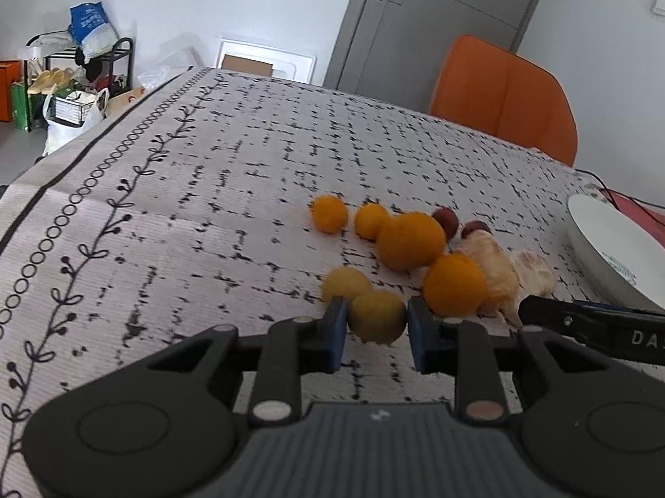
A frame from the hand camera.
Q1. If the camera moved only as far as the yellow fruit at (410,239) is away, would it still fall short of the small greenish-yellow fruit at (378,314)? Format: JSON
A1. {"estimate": "no"}

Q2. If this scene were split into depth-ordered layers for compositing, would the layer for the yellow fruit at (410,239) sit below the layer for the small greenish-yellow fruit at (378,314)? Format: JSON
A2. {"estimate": "yes"}

